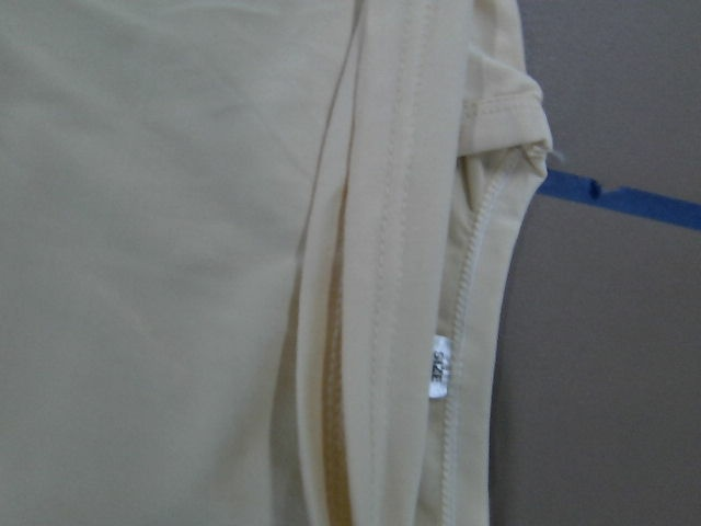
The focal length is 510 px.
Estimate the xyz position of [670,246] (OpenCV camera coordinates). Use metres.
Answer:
(0.118, -0.006, 0.187)

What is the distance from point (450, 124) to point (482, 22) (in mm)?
44

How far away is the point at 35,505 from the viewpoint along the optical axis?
0.146m

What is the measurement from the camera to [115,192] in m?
0.157

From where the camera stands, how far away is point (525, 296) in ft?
0.583

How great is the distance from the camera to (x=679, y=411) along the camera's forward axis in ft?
0.594

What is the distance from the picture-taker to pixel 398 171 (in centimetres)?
16.7

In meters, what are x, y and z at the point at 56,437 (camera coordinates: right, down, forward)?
(-0.087, 0.052, 0.149)

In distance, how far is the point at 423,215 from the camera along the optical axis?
0.165 m

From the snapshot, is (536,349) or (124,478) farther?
(536,349)

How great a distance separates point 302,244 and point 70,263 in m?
0.071

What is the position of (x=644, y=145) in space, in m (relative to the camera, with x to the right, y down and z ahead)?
(0.110, -0.044, 0.190)

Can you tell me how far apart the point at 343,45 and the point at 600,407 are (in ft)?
0.511

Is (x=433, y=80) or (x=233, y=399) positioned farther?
(x=433, y=80)

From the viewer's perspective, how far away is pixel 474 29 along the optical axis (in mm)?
184

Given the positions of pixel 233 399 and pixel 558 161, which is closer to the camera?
pixel 233 399

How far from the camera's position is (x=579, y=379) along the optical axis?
0.582ft

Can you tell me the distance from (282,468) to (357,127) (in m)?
0.112

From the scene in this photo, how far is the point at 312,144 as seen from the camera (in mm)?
168

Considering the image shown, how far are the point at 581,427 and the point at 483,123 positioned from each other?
111mm

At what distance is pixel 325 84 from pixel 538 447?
0.144 meters
